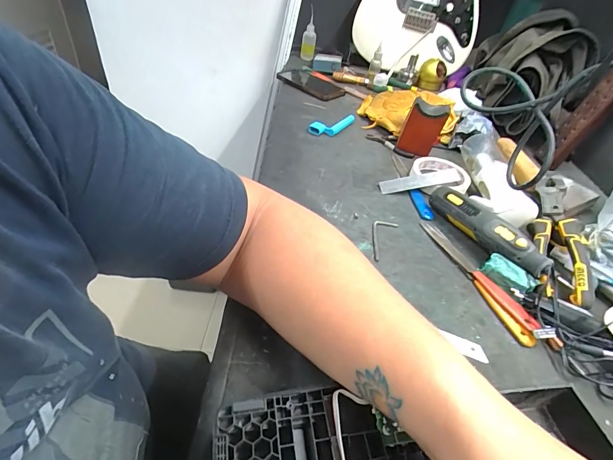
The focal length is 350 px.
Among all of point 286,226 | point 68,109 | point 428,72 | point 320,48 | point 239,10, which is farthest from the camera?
point 320,48

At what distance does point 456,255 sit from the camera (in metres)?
0.43

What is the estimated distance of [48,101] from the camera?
7.54 inches

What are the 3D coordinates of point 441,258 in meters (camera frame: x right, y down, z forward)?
(0.170, 0.036, 0.434)

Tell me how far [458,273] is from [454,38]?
2.627 feet

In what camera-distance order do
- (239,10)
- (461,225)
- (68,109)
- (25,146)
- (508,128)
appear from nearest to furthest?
1. (25,146)
2. (68,109)
3. (461,225)
4. (508,128)
5. (239,10)

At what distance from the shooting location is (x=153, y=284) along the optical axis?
49.61 inches

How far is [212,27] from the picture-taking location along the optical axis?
1.03 meters

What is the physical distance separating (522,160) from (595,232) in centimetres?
18.9

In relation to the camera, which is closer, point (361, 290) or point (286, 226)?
point (361, 290)

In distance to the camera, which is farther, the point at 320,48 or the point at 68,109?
the point at 320,48

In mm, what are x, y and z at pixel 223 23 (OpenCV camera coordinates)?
(-242, -603, 1008)

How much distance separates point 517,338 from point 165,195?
14.33 inches

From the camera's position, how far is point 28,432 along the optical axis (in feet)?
0.69

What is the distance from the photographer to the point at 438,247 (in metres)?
0.45

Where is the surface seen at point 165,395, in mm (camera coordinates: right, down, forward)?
(-178, 209, 435)

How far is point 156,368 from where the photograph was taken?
471 mm

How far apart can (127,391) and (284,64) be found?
0.88m

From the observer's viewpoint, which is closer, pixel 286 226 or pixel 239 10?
pixel 286 226

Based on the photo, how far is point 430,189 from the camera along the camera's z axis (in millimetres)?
530

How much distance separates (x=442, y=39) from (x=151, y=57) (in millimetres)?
890

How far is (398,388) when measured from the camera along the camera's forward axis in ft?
0.64

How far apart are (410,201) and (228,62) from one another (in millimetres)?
817
